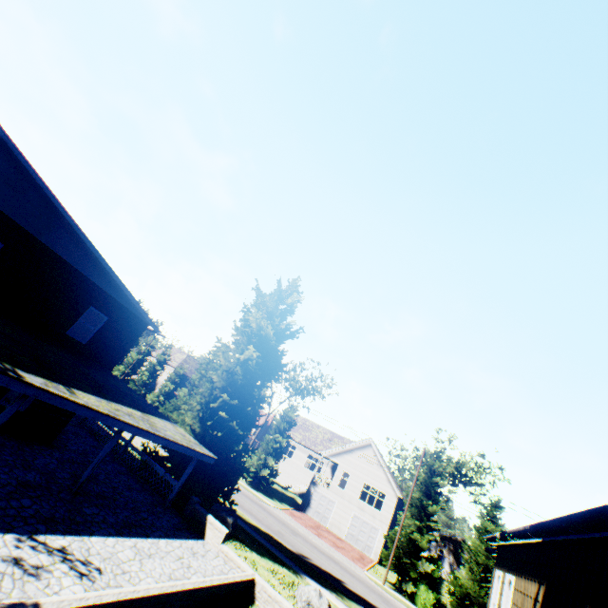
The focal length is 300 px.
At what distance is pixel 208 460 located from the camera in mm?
16141

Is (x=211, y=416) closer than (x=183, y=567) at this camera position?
No

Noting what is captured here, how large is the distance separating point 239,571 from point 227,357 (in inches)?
393

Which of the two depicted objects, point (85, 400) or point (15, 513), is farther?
point (85, 400)

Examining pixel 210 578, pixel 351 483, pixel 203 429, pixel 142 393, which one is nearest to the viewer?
pixel 210 578

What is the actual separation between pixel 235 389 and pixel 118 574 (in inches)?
411

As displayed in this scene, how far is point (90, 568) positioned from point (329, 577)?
1723cm

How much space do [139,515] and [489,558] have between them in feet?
96.1

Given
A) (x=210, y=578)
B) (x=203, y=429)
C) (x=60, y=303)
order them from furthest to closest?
(x=203, y=429), (x=60, y=303), (x=210, y=578)

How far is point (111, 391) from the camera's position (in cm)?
1334

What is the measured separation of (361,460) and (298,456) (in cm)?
1161

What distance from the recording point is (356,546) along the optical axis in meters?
33.6

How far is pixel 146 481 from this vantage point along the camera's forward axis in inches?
635

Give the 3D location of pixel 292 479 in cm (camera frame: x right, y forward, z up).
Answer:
(-174, 4450, -2566)

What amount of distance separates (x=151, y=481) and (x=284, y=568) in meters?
8.59

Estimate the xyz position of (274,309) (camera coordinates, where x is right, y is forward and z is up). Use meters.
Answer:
(-2.01, 20.44, -0.35)

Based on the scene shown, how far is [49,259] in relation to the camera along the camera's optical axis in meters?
12.9

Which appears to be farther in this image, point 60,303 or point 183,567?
point 60,303

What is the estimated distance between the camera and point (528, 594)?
630 centimetres

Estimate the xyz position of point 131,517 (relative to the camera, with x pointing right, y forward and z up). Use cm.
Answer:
(-689, 1215, -852)

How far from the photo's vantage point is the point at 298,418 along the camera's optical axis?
5409 centimetres

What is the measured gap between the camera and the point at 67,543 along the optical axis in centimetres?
854

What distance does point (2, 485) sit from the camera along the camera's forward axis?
937 centimetres
